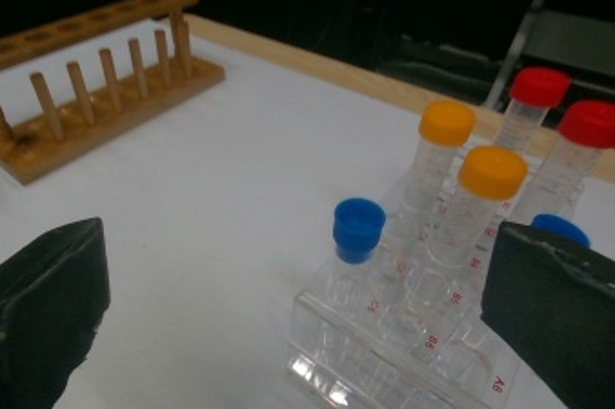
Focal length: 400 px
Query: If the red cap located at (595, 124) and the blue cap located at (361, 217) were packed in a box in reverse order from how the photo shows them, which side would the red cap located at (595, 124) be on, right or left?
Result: left
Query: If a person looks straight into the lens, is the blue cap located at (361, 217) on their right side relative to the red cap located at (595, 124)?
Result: yes
